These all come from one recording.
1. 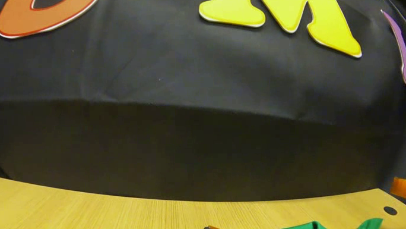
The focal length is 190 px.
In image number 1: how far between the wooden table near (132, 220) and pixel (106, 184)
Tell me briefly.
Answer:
Around 3.3 inches, point to point.
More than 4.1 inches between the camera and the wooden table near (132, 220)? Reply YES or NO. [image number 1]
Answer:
YES
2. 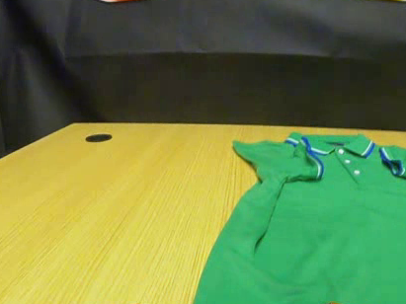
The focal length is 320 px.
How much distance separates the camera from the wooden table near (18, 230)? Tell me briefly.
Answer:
Estimated at 11.8 inches.
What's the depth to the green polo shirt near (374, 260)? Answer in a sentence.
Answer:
Its depth is about 9.5 inches.
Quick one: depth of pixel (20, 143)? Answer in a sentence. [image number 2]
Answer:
It's 30.9 inches away.
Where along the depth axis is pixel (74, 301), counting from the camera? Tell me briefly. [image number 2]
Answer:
About 8.3 inches.
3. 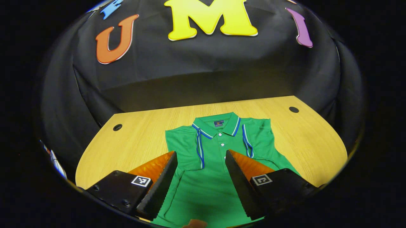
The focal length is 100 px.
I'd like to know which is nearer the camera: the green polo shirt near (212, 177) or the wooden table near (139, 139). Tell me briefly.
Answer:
The green polo shirt, by the look of it.
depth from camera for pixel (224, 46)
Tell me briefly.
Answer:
About 10.1 inches from the camera.
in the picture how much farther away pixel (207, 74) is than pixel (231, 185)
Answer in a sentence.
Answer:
It's 6.2 inches deeper.
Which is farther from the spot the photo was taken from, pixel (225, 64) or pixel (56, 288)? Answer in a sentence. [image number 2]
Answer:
That would be pixel (225, 64).
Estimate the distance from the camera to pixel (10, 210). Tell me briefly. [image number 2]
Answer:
Somewhere near 13.5 inches.
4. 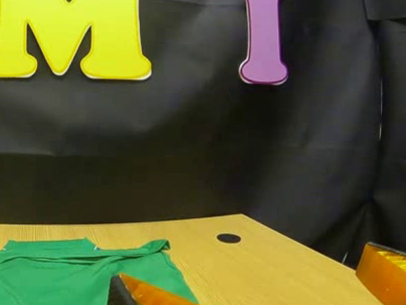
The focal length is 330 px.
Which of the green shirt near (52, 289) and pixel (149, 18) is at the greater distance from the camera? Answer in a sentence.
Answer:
The more distant is pixel (149, 18).
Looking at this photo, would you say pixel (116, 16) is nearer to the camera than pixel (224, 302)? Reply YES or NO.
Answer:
NO
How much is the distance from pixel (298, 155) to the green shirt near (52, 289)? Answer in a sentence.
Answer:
The distance is about 26.4 inches.
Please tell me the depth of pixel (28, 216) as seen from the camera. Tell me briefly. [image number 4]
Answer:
Approximately 22.1 inches.
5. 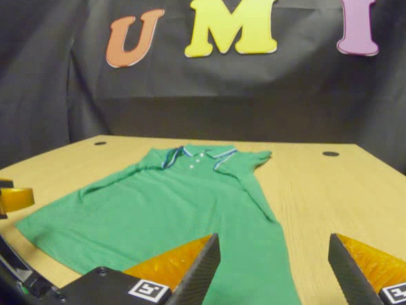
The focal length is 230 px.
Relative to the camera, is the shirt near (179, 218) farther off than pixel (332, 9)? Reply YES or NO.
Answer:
NO
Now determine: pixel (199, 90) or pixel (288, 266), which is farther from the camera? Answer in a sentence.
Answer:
The farther one is pixel (199, 90).
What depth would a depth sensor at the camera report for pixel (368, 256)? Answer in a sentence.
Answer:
It's roughly 3.4 inches from the lens.
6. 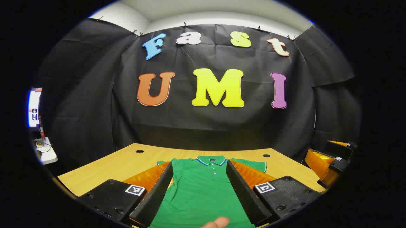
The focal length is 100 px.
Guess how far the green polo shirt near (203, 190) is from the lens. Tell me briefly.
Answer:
Roughly 10.2 inches from the viewpoint.
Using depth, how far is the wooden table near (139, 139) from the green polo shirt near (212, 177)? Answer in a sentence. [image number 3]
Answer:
It comes to 12.0 inches.
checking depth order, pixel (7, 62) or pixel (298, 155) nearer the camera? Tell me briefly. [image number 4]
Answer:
Pixel (7, 62), it seems.
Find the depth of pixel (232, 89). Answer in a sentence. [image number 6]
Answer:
Its depth is about 24.2 inches.
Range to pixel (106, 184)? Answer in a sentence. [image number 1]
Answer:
It's about 10.1 inches away.
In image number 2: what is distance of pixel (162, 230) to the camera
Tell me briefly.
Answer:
Roughly 12.1 inches.
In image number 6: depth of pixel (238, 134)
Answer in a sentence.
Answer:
It's 25.1 inches away.
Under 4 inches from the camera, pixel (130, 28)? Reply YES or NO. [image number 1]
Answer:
NO
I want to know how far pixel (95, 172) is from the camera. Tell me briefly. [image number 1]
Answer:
Looks like 9.7 inches.
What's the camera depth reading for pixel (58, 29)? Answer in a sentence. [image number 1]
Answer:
The camera is 8.4 inches from pixel (58, 29).
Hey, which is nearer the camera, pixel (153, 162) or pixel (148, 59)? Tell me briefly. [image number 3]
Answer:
Going with pixel (153, 162).
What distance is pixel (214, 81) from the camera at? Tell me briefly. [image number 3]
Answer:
Depth: 14.1 inches.
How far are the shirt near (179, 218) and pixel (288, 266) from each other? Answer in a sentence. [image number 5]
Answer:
I'd say 7.6 inches.
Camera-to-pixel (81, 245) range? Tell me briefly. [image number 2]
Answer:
Close to 11.1 inches.
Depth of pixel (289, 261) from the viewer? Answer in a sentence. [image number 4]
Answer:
It's roughly 23.0 inches from the lens.
